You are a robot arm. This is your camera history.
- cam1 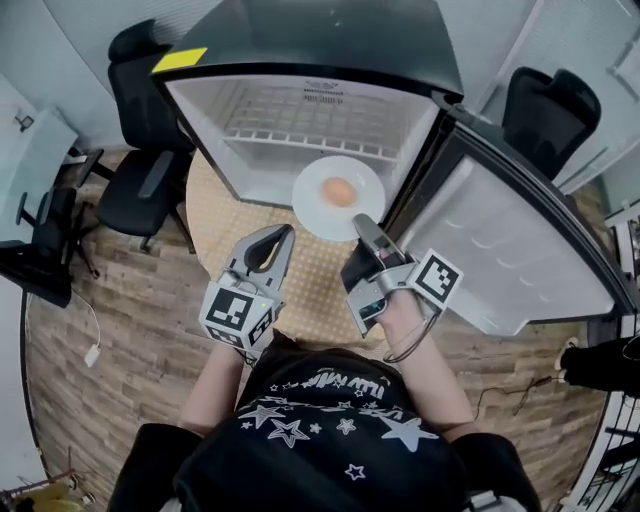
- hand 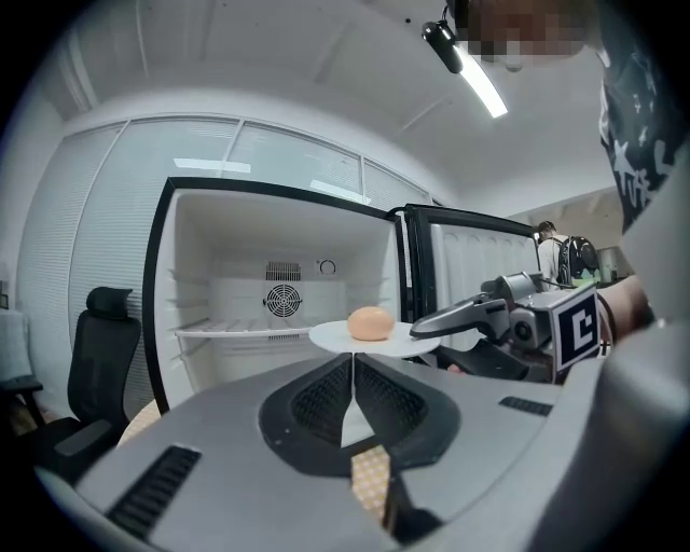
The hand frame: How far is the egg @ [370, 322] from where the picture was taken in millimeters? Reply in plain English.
The egg @ [370, 322] has a depth from the camera of 184 millimetres.

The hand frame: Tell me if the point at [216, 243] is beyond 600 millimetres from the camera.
No

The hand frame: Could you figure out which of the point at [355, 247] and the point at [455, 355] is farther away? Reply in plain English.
Of the pair the point at [355, 247] and the point at [455, 355], the one farther out is the point at [355, 247].

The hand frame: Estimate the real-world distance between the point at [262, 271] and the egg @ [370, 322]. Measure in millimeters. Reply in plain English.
The egg @ [370, 322] lies at a distance from the point at [262, 271] of about 316 millimetres.

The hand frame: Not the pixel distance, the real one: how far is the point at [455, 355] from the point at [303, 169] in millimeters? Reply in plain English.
The vector from the point at [455, 355] to the point at [303, 169] has a length of 1371 millimetres.

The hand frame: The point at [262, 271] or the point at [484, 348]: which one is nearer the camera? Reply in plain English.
From the camera's viewpoint, the closer of the point at [262, 271] and the point at [484, 348] is the point at [484, 348].

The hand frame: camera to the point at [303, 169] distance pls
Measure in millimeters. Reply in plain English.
Along the camera's viewing axis, the point at [303, 169] is 1089 millimetres out.

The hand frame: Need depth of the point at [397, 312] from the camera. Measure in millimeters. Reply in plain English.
The point at [397, 312] is at a depth of 292 millimetres.

